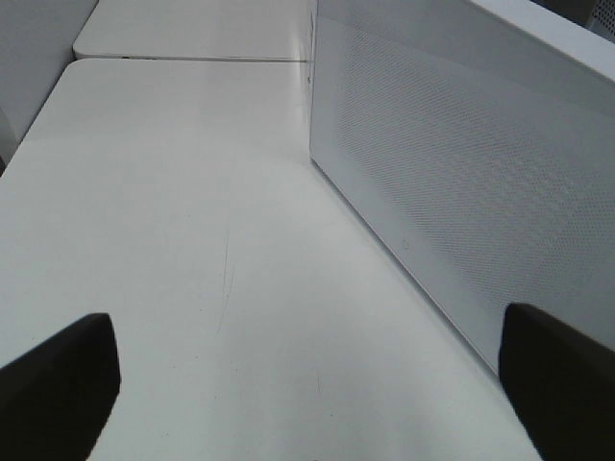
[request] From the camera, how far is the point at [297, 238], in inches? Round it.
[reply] Roughly 19 in from the viewpoint.
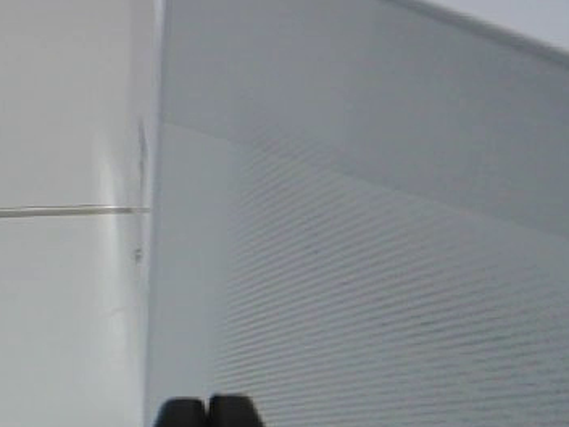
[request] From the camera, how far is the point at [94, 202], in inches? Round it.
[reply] Roughly 21 in from the viewpoint.
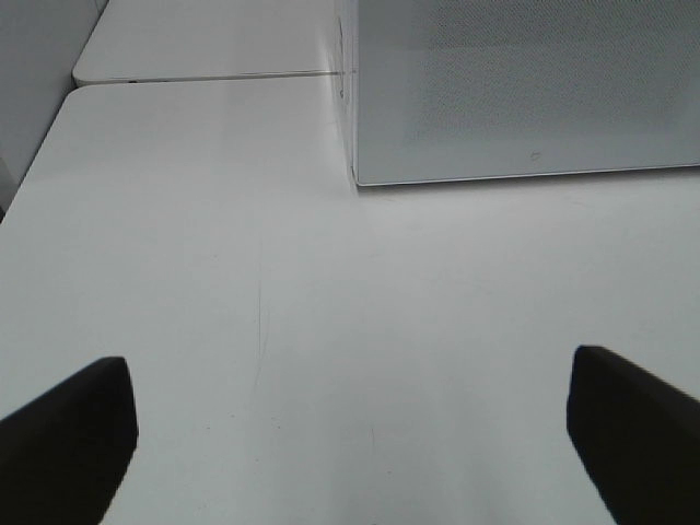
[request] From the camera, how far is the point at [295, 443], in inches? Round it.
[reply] Roughly 14 in from the viewpoint.
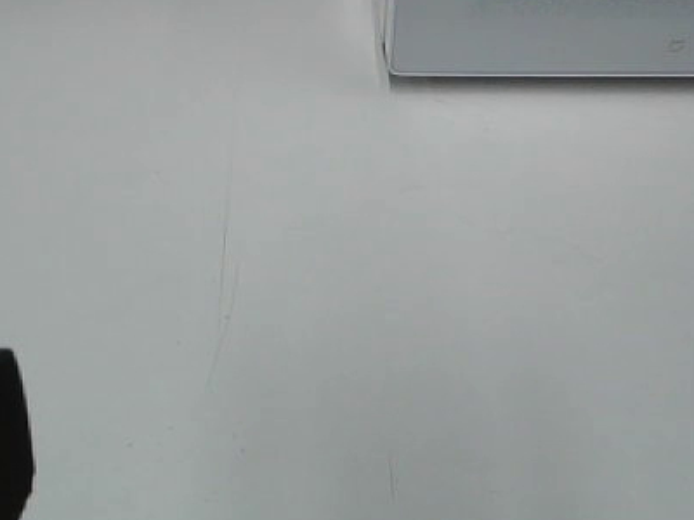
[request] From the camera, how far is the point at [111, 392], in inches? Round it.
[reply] Roughly 16 in from the viewpoint.
